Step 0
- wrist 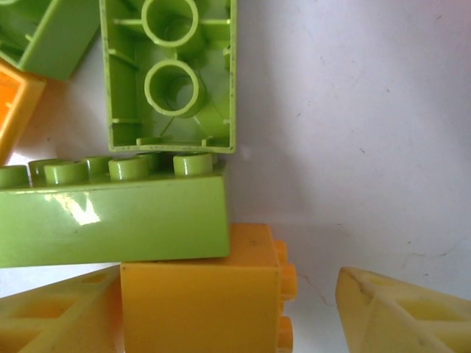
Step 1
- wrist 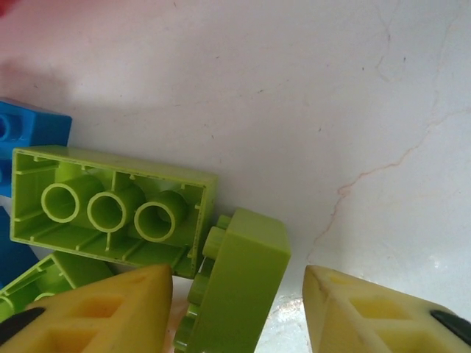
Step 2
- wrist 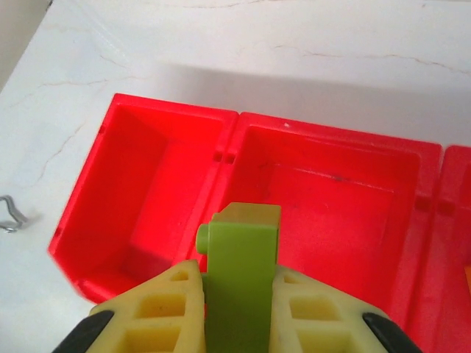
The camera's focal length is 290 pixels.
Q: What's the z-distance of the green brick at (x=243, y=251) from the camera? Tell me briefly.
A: The camera is 7.7 centimeters from the green brick at (x=243, y=251).
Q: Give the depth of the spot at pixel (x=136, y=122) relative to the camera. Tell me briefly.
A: Close to 25.8 centimeters.
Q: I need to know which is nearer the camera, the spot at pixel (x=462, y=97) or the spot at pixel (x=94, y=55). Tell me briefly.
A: the spot at pixel (x=462, y=97)
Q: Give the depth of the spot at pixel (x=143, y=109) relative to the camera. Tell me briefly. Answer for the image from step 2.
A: 23.6 centimeters from the camera.
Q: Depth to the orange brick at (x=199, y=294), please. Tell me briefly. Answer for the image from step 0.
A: Its depth is about 6.8 centimeters.
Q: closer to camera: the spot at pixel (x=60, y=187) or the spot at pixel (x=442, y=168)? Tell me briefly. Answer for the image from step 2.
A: the spot at pixel (x=442, y=168)
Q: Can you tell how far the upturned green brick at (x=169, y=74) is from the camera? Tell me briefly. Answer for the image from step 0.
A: 7.8 centimeters.
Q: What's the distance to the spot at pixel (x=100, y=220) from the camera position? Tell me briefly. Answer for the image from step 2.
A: Approximately 25.0 centimeters.
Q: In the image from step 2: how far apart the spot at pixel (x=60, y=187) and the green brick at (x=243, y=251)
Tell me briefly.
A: roughly 34.7 centimeters
